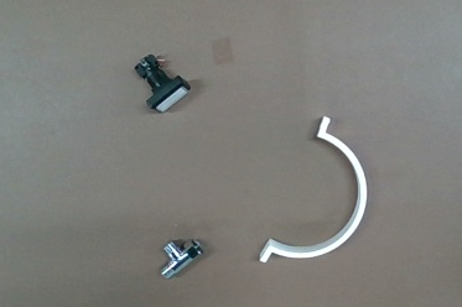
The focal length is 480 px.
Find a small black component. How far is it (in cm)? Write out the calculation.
Pixel: (169, 89)
Edge pixels: (137, 64), (176, 102)
Size in pixels = √((176 - 137)² + (102 - 64)²) = 54 px
Actual size ≈ 6.4 cm
Depth = focal length × actual size / size in pixels = 480 × 6.4 / 54 = 56.9 cm
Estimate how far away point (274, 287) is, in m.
0.616
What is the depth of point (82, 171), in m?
0.599
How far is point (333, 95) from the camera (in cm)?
58.4
